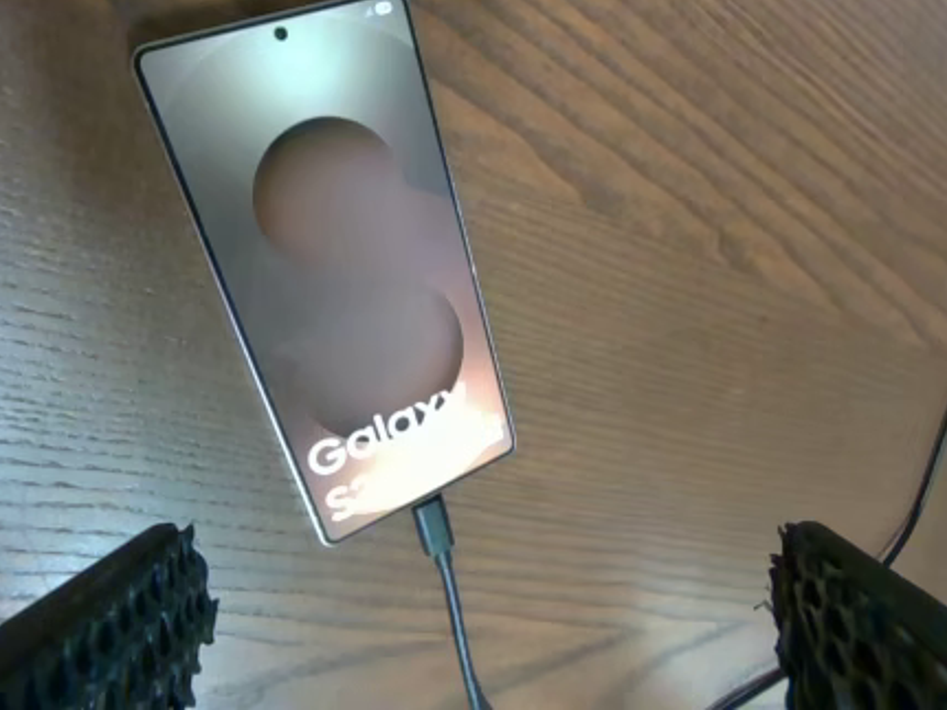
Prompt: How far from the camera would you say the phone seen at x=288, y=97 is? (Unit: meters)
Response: 0.194 m from the camera.

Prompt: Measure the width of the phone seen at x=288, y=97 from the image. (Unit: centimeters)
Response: 7.6 cm

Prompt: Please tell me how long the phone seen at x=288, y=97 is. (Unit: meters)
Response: I'd guess 0.158 m.

